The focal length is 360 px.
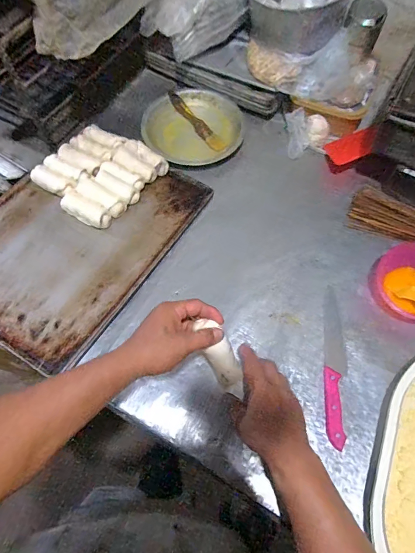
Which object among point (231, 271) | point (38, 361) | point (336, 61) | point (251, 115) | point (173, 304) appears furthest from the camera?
point (251, 115)

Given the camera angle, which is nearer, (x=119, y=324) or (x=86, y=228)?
(x=119, y=324)

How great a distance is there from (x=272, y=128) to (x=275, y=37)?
0.536ft

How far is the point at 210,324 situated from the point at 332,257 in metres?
0.337

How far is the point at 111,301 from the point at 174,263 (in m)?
0.129

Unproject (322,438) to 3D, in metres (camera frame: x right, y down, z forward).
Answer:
(0.173, 0.244, 0.517)

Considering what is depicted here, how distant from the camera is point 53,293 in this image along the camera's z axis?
0.625 meters

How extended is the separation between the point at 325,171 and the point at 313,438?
535 mm

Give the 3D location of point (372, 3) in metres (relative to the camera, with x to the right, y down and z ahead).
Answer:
(0.308, -0.507, 0.686)

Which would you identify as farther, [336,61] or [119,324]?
[336,61]

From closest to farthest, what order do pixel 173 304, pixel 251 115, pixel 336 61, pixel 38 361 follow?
pixel 173 304
pixel 38 361
pixel 336 61
pixel 251 115

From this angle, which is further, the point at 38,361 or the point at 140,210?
the point at 140,210

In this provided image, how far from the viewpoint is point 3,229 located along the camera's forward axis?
67.5cm

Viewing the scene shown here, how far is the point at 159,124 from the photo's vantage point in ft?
2.563

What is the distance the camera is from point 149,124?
0.774 meters

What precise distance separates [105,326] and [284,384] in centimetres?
30.6

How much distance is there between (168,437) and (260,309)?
10.17 inches

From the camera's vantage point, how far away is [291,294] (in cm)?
64.0

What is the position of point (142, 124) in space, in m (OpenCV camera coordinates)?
(-0.135, -0.316, 0.771)

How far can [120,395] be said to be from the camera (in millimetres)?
542

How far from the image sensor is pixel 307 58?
736mm

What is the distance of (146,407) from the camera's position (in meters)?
0.538

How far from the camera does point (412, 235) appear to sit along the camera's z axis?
0.685 m
